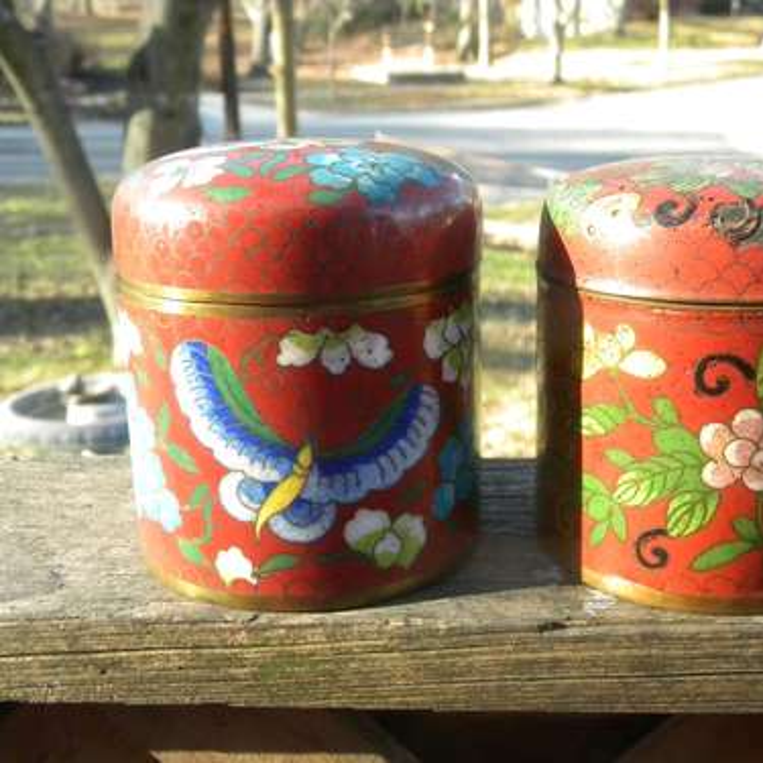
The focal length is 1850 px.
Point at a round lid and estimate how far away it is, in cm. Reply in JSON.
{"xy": [719, 235], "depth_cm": 36.9}
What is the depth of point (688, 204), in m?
0.37
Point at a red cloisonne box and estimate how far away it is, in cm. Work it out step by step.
Pixel: (302, 369)
Edge pixels: (294, 141), (310, 609)
Size in the image = sqrt((310 - 294)**2 + (609 - 141)**2) = 468 px
Real size ~ 9.6 cm
Depth = focal length * real size / size in the image = 1850 * 9.6 / 468 = 37.9 cm
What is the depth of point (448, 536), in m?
0.40
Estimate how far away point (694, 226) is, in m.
0.37
